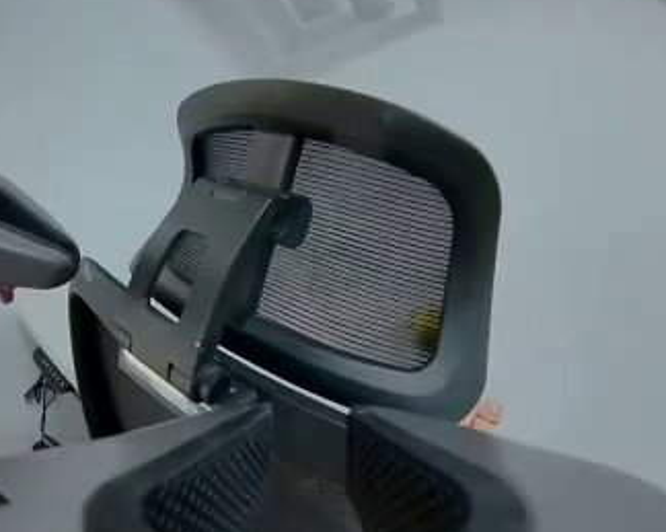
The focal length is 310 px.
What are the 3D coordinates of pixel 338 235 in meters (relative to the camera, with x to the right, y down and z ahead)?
(0.003, -0.019, 0.189)

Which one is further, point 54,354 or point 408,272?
point 54,354

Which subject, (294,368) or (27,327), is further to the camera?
(27,327)

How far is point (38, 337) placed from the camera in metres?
0.443

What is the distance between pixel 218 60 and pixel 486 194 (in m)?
0.829

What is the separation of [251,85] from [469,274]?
0.176 meters

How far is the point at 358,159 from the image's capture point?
17.2 centimetres

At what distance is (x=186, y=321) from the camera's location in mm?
141

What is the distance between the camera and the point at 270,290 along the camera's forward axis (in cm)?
20.5

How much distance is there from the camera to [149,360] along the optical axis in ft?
0.486

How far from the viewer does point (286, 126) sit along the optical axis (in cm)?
17.2

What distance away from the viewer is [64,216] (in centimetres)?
51.7

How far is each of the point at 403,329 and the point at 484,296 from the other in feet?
0.185

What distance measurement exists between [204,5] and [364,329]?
845mm

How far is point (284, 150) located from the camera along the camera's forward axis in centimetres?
17.7

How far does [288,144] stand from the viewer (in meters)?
0.176

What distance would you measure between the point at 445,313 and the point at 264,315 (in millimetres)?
118

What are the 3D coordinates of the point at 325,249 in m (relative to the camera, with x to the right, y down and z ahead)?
(-0.004, -0.010, 0.193)

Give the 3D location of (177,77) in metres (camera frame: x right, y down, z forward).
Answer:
(-0.369, -0.456, 0.623)

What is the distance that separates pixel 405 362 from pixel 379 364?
1.8cm

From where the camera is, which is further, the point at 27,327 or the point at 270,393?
the point at 27,327
